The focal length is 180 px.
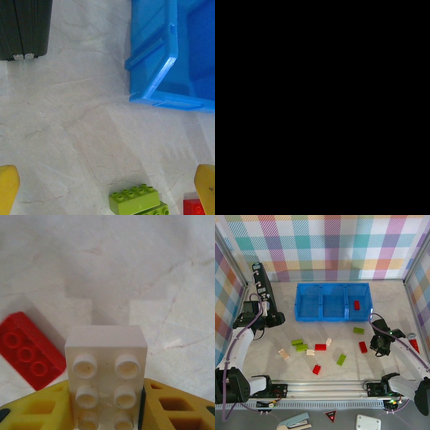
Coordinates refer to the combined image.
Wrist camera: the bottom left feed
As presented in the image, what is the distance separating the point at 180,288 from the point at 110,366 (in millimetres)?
109

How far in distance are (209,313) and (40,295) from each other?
148mm

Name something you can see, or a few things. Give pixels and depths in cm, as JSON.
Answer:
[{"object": "cream brick", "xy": [106, 349], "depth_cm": 6.8}]

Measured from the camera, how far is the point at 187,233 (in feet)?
0.460

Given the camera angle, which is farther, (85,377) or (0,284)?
(0,284)

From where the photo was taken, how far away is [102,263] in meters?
0.147

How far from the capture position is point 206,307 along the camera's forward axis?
151 mm

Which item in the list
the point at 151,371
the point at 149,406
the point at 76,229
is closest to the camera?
the point at 149,406

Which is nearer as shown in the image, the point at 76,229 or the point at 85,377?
the point at 85,377

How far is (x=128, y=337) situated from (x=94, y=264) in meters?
0.093

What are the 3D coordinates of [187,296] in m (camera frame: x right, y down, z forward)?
(0.068, -0.022, 0.150)

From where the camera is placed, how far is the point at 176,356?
0.528ft

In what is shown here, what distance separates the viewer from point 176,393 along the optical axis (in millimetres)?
73

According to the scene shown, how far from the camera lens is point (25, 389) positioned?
0.174 metres

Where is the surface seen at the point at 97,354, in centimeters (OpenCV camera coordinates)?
(-0.4, 1.3, 6.9)

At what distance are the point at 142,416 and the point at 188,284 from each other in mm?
116

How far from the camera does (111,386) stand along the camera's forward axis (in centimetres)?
7.4

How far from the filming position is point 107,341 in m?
0.071
